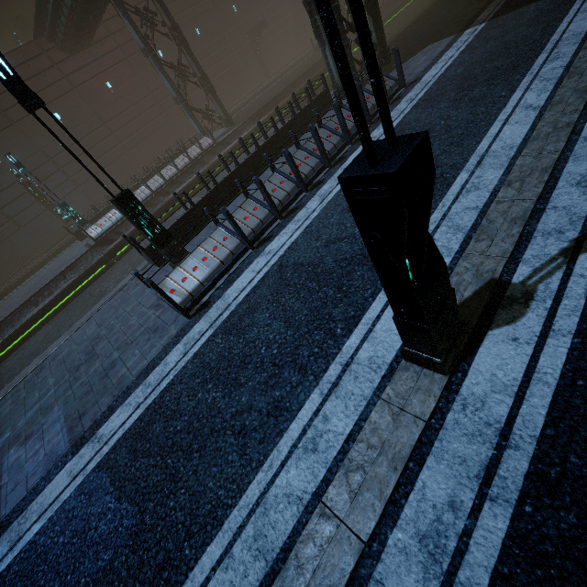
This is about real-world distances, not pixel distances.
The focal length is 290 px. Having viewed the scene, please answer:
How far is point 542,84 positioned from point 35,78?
35.5m

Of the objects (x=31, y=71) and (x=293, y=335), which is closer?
(x=293, y=335)

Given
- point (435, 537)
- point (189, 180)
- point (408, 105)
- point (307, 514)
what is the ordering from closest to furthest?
point (435, 537) → point (307, 514) → point (408, 105) → point (189, 180)

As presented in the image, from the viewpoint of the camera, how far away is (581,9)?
8008 millimetres

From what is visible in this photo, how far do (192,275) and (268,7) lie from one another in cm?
4624

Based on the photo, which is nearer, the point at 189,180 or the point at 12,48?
the point at 189,180

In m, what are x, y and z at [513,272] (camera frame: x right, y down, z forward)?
(2.84, -0.27, 3.79)

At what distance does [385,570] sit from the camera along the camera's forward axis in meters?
2.50

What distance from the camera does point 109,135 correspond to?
28859mm

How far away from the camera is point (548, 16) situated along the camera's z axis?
8695mm

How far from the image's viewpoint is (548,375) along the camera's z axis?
287cm

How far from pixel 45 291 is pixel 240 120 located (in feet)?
60.1

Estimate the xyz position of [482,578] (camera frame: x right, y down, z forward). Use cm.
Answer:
(143, 215, 221)

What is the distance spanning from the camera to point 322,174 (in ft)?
28.2

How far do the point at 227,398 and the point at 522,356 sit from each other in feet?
12.8

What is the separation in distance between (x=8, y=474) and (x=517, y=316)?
30.8 feet

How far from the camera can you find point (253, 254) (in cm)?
737

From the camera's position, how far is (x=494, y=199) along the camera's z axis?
475 centimetres

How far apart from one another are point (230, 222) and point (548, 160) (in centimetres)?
608

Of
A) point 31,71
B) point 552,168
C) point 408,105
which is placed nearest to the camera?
point 552,168

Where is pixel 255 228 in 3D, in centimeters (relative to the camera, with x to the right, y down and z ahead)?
(-100, -171, 774)

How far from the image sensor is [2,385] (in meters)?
12.4

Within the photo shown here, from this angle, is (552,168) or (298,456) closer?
(298,456)
